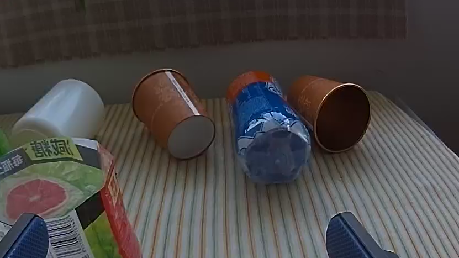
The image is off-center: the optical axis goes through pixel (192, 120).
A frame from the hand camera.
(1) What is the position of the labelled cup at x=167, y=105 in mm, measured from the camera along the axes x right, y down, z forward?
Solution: -19, -12, 334
